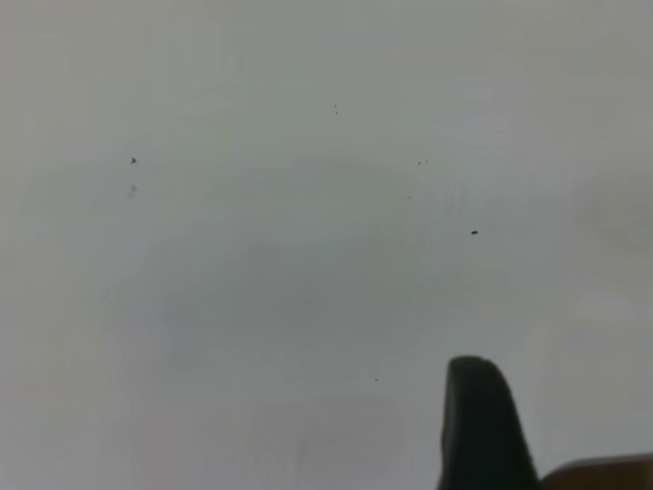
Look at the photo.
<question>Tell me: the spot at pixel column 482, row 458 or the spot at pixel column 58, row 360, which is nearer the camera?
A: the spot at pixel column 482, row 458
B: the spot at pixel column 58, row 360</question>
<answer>A</answer>
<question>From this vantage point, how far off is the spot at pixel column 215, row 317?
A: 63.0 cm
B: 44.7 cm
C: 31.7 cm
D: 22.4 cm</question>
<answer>B</answer>
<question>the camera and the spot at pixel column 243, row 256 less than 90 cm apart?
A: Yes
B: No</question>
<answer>A</answer>
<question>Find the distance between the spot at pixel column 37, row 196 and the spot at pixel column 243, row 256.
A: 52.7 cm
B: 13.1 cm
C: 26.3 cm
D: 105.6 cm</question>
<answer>B</answer>
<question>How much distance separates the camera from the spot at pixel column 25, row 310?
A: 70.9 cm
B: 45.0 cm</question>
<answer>B</answer>
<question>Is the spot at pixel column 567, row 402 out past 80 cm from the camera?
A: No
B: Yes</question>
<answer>A</answer>
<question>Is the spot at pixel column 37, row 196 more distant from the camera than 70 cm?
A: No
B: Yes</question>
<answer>A</answer>
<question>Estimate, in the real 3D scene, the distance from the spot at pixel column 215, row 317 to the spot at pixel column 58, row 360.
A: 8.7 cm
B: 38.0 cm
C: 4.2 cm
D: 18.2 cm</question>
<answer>A</answer>
